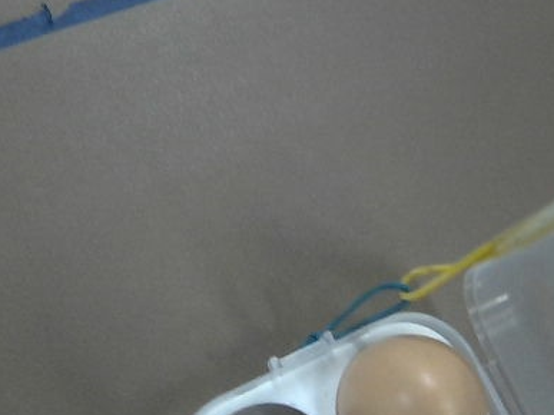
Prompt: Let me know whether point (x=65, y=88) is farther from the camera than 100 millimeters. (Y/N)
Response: Y.

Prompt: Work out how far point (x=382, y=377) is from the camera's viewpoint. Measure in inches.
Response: Approximately 7.4 inches.

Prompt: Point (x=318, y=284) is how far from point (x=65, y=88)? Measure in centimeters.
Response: Approximately 12.3 centimeters.

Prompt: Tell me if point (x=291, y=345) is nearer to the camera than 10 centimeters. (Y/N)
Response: N.

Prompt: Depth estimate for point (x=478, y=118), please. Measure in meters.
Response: Approximately 0.285 meters.

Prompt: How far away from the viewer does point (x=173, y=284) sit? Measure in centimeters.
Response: Approximately 24.1 centimeters.

